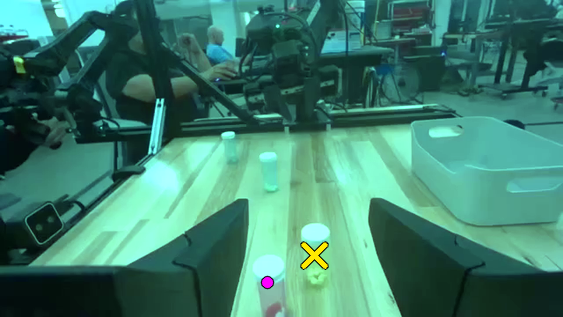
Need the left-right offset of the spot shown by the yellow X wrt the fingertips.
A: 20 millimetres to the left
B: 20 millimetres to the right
B
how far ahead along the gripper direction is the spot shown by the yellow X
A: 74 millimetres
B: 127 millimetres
B
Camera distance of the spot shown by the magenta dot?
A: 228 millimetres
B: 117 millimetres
A
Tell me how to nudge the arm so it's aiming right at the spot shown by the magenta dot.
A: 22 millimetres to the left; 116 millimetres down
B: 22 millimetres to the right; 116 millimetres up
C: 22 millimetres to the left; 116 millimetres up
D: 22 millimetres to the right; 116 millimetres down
A
